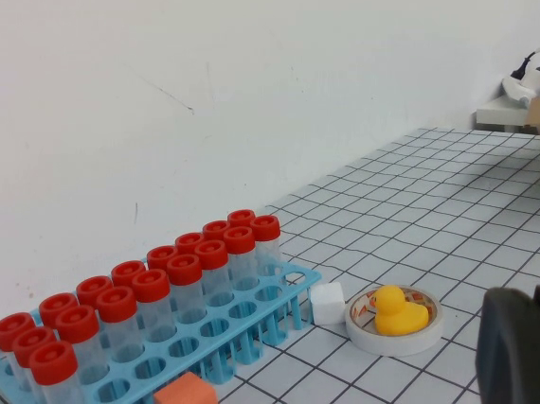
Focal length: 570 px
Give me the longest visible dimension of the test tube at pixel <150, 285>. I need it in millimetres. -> That's around 62 millimetres.
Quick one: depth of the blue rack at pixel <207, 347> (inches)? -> Around 19.0 inches.
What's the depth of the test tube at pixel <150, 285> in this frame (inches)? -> The depth is 18.6 inches.
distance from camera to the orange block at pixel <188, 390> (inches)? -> I'd estimate 17.7 inches.
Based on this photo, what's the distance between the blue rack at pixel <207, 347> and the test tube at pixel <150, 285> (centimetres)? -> Just about 7.1 centimetres.
